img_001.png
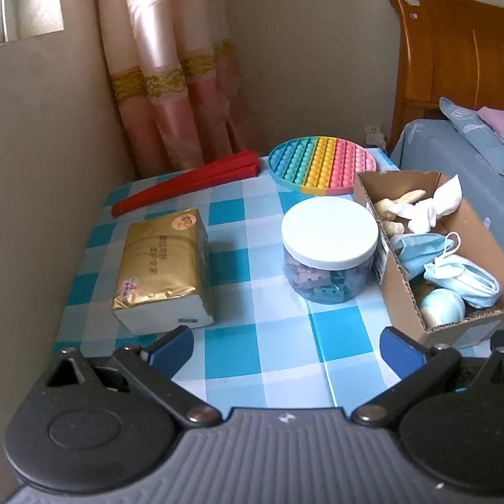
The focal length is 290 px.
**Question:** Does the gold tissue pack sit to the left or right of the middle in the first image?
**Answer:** left

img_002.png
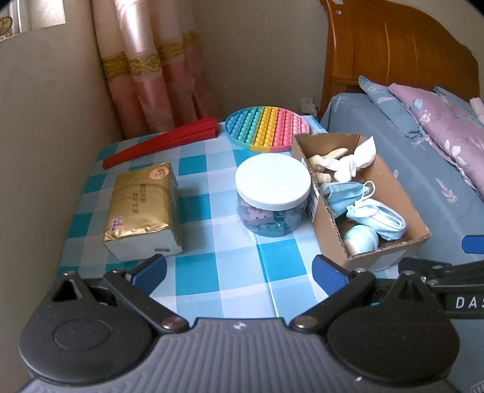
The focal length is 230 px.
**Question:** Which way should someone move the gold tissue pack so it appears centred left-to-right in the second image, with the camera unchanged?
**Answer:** right

